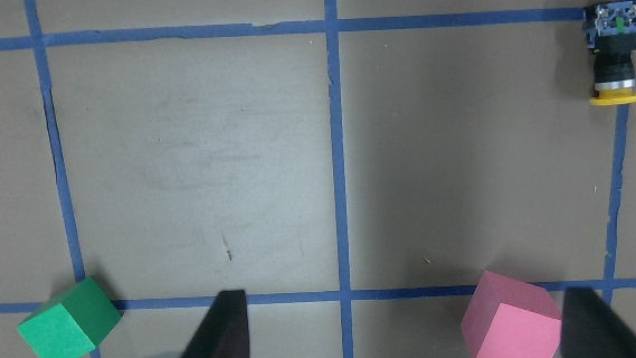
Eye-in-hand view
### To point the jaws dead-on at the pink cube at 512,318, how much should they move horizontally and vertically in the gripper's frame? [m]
Right by 0.097 metres, then down by 0.126 metres

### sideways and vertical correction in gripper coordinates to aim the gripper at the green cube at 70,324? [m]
Left by 0.256 metres, then down by 0.137 metres

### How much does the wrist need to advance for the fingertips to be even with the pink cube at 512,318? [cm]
About 23.1 centimetres

